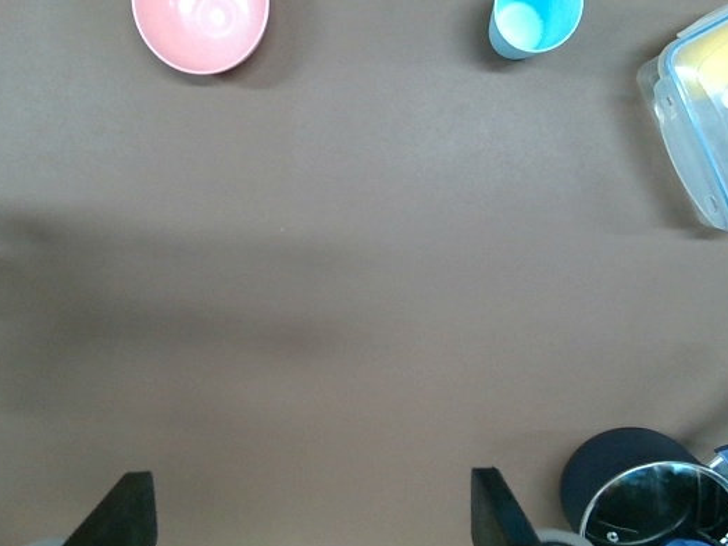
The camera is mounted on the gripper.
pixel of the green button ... No green button visible
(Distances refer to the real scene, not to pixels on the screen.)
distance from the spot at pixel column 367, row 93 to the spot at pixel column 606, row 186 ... 27.2 cm
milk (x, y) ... No milk in view
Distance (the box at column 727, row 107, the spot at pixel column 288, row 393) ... 53.6 cm
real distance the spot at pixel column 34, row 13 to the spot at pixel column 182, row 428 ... 49.6 cm
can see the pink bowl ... Yes
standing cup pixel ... column 535, row 6
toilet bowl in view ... No
